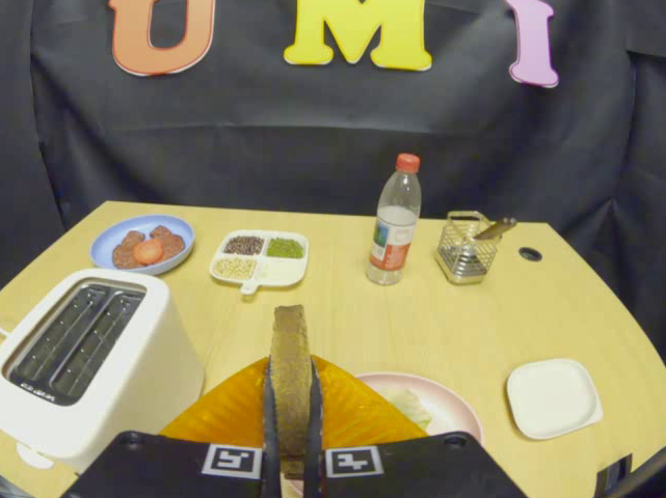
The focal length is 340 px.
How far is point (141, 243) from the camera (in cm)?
56.5
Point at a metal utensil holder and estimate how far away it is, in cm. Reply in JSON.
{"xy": [464, 254], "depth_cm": 51.4}
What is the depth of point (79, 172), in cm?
80.0
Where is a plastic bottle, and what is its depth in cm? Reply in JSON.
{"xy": [400, 200], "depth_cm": 45.9}
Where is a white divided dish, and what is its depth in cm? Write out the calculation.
Pixel: (280, 270)
Opposite edges: (211, 260), (306, 265)
Apparent span = sqrt((306 - 211)^2 + (265 - 260)^2) = 95 px
Actual span ≈ 16.3 cm
Depth = focal length * actual span / apparent span = 340 * 16.3 / 95 = 58.3 cm
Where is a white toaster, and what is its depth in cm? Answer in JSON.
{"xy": [90, 374], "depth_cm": 16.8}
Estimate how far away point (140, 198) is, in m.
0.86
